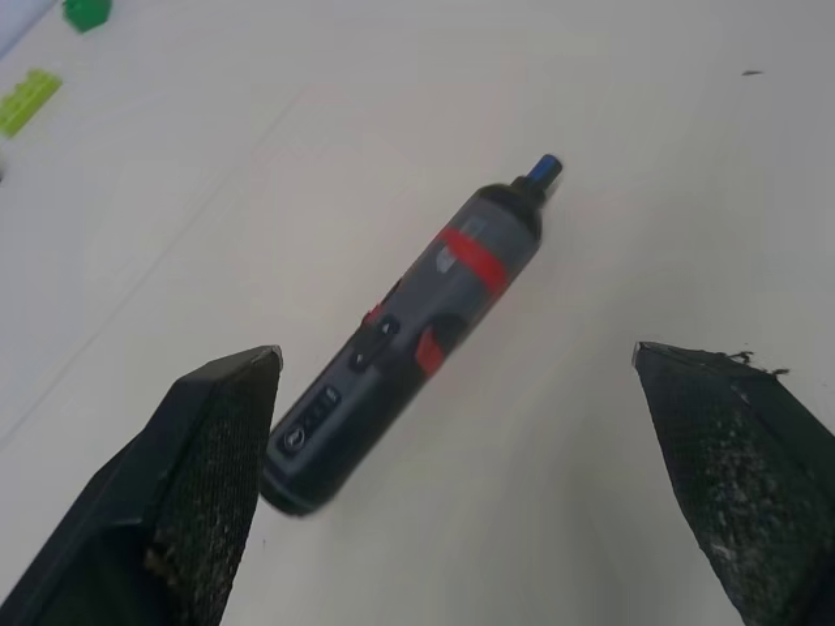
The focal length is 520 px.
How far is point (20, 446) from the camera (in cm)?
27.1
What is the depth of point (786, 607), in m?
0.062
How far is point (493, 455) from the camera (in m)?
0.178
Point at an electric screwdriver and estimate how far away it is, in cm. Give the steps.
Location: (405, 338)
Endpoints: (270, 501), (555, 158)
Apparent span = √((555 − 270)² + (501 − 158)²) = 446 px
Actual span ≈ 17.1 cm
Depth = focal length × actual span / apparent span = 520 × 17.1 / 446 = 19.9 cm
